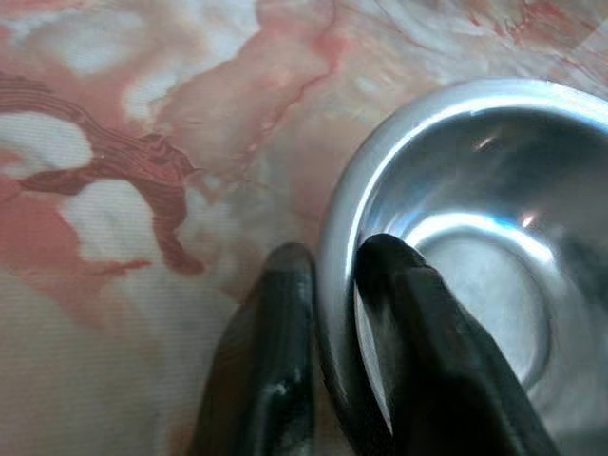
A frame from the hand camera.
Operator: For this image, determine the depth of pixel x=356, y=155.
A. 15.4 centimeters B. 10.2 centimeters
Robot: B
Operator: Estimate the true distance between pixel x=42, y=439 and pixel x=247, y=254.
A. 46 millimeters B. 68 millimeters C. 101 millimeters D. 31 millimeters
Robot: B
